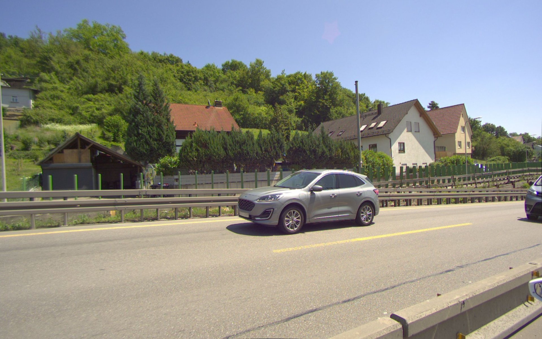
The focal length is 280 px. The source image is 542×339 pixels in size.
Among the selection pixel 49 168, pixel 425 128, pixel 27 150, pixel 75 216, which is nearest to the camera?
pixel 75 216

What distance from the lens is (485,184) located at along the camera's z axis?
2166 cm

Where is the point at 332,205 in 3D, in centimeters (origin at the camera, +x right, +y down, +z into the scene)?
(164, 89, 768)

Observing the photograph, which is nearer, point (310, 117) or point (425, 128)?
point (425, 128)

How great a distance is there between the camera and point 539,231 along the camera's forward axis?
7671 mm

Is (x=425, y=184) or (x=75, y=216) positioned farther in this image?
(x=425, y=184)

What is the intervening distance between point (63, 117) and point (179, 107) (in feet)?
64.4

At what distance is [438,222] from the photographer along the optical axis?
348 inches

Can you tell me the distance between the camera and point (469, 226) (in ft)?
26.7

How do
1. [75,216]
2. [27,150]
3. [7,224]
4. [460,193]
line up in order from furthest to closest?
[27,150] > [460,193] > [75,216] > [7,224]

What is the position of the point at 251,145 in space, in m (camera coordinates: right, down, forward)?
(-1.60, -1.84, 20.20)

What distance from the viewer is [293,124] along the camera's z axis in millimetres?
64672

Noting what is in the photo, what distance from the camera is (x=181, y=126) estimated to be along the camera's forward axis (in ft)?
97.8

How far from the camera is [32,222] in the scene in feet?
23.1

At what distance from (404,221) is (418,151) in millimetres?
34520

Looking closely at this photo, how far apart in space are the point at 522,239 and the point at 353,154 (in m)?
19.2

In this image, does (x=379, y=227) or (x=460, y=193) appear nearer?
(x=379, y=227)

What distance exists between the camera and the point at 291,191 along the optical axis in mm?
7477

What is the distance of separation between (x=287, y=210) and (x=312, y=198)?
745 millimetres

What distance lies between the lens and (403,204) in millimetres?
14079

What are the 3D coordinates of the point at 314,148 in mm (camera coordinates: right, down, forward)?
(3449, -1819, 22883)

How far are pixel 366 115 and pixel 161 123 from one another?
1209 inches

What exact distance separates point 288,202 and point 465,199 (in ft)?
55.1
